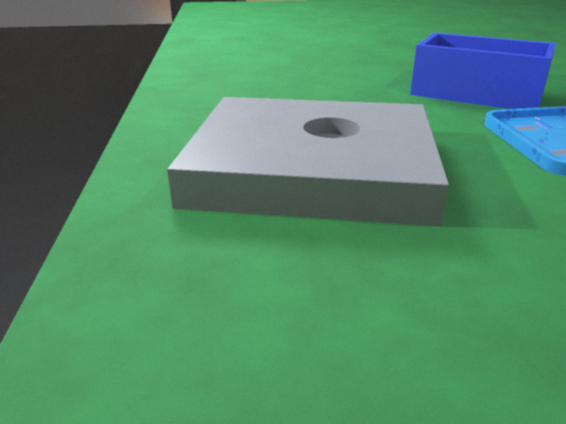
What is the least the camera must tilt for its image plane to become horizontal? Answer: 60°.
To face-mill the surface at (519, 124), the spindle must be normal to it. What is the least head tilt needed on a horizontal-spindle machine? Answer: 90°.
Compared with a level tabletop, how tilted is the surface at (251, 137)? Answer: 0°.
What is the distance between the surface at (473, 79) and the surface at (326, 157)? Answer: 28.7 cm.
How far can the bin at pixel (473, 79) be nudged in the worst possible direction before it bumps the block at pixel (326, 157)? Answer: 12.8 cm.
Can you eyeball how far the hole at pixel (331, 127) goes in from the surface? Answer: 1.5 cm.
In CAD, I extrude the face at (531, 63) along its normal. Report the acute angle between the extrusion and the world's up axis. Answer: 90°.
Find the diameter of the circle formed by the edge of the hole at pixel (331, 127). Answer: 4.8 cm.
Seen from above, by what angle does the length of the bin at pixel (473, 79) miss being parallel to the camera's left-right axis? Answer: 28°.
